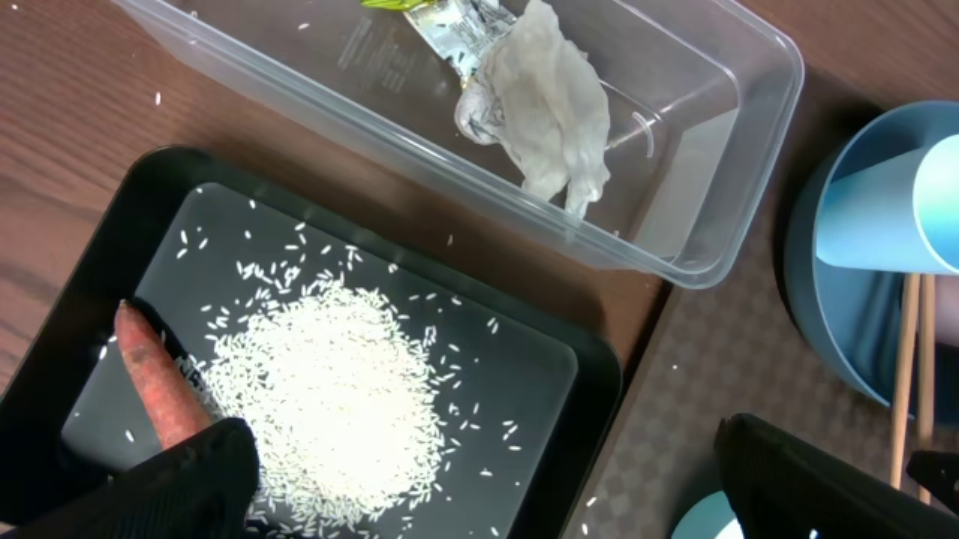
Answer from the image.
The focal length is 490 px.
The black tray at <544, 381>: which way does the blue plate at <844, 300> have to move to get there, right or left?
Answer:
Left.
From what you can see on screen, is the blue plate at <844, 300> up or down from the black tray at <544, 381>?
Answer:
Up.
If the gripper moves 7 cm straight forward, do its fingertips overshoot the position level with the black tray at <544, 381>? (yes/no)
Answer:
No.
If the gripper moves 9 cm forward, will its fingertips undershoot the blue plate at <844, 300>? (yes/no)
Answer:
Yes.
